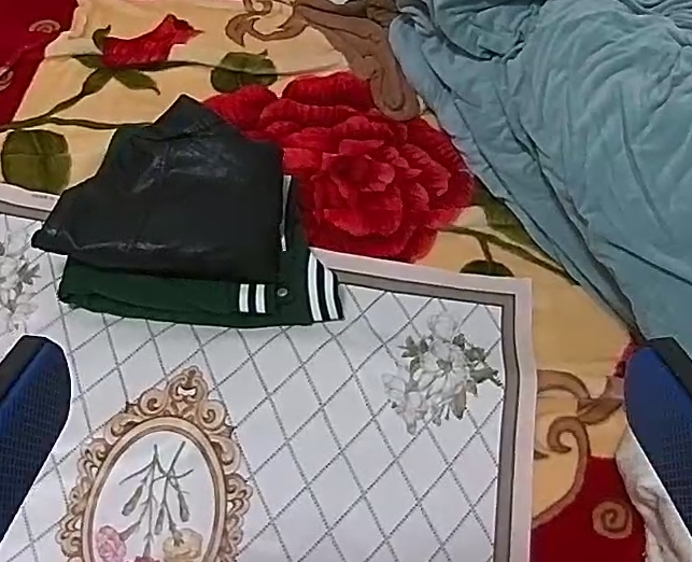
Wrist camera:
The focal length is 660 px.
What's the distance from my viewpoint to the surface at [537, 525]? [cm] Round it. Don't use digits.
Eighty-six centimetres
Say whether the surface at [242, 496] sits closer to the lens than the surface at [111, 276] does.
Yes
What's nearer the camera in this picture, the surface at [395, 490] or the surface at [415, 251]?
The surface at [395, 490]
